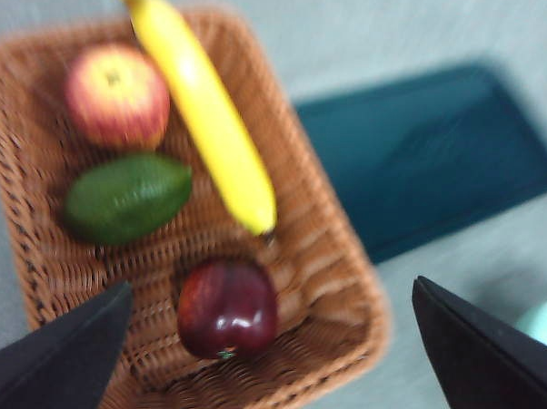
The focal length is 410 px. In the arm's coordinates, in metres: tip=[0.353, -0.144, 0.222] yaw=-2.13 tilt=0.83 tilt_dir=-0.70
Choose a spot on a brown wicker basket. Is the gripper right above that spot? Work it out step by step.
Brown wicker basket: pixel (16, 209)
Where the gripper would land: (240, 342)
Offset right in the image ≈ -0.137 m
Offset up in the image ≈ 0.072 m
Image right, in the arm's axes = (cos(yaw), sin(yaw)) = (cos(-2.13), sin(-2.13)) = (-0.531, -0.848)
Image up, in the arm's axes = (-sin(yaw), cos(yaw)) = (0.848, -0.531)
Move = offset right × image right + offset up × image up = -0.137 × (-0.531, -0.848) + 0.072 × (0.848, -0.531) = (0.134, 0.078) m
Goal = tip + move = (0.353, -0.144) + (0.134, 0.078) = (0.487, -0.066) m
Distance to move = √(0.134² + 0.078²) = 0.155 m
Lined up (within 0.02 m)? 0.155 ≥ 0.02, so no
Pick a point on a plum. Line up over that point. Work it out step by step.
Plum: pixel (228, 306)
Where the gripper would land: (240, 342)
Offset right in the image ≈ -0.008 m
Offset up in the image ≈ 0.019 m
Image right, in the arm's axes = (cos(yaw), sin(yaw)) = (cos(-2.13), sin(-2.13)) = (-0.531, -0.848)
Image up, in the arm's axes = (-sin(yaw), cos(yaw)) = (0.848, -0.531)
Move = offset right × image right + offset up × image up = -0.008 × (-0.531, -0.848) + 0.019 × (0.848, -0.531) = (0.020, -0.003) m
Goal = tip + move = (0.353, -0.144) + (0.020, -0.003) = (0.373, -0.147) m
Distance to move = √(0.020² + (-0.003)²) = 0.02022 m
Lined up before moving (within 0.02 m)? 0.02022 ≥ 0.02, so no
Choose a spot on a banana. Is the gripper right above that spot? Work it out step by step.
Banana: pixel (204, 111)
Where the gripper would land: (240, 342)
Offset right in the image ≈ -0.033 m
Offset up in the image ≈ 0.160 m
Image right, in the arm's axes = (cos(yaw), sin(yaw)) = (cos(-2.13), sin(-2.13)) = (-0.531, -0.848)
Image up, in the arm's axes = (-sin(yaw), cos(yaw)) = (0.848, -0.531)
Move = offset right × image right + offset up × image up = -0.033 × (-0.531, -0.848) + 0.160 × (0.848, -0.531) = (0.153, -0.057) m
Goal = tip + move = (0.353, -0.144) + (0.153, -0.057) = (0.506, -0.201) m
Distance to move = √(0.153² + (-0.057)²) = 0.163 m
Lined up (within 0.02 m)? 0.163 ≥ 0.02, so no
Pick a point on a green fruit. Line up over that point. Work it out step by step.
Green fruit: pixel (126, 199)
Where the gripper would land: (240, 342)
Offset right in the image ≈ -0.076 m
Offset up in the image ≈ 0.083 m
Image right, in the arm's axes = (cos(yaw), sin(yaw)) = (cos(-2.13), sin(-2.13)) = (-0.531, -0.848)
Image up, in the arm's axes = (-sin(yaw), cos(yaw)) = (0.848, -0.531)
Move = offset right × image right + offset up × image up = -0.076 × (-0.531, -0.848) + 0.083 × (0.848, -0.531) = (0.111, 0.020) m
Goal = tip + move = (0.353, -0.144) + (0.111, 0.020) = (0.464, -0.124) m
Distance to move = √(0.111² + 0.020²) = 0.113 m
Lined up before moving (within 0.02 m)? 0.113 ≥ 0.02, so no
